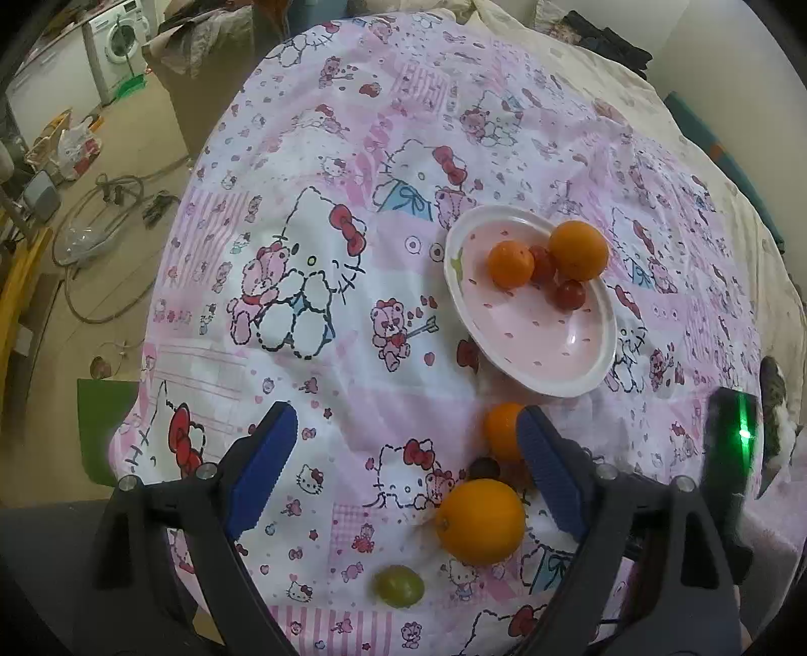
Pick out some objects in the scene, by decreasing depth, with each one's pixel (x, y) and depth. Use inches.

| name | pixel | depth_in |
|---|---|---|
| red grape | [544, 268] | 11.0 |
| red grape | [570, 295] | 10.9 |
| pink plate | [548, 349] | 10.4 |
| orange fruit | [510, 263] | 10.1 |
| orange fruit | [579, 252] | 10.0 |
| orange fruit | [499, 423] | 8.0 |
| orange fruit | [480, 522] | 6.1 |
| green grape | [399, 586] | 5.7 |

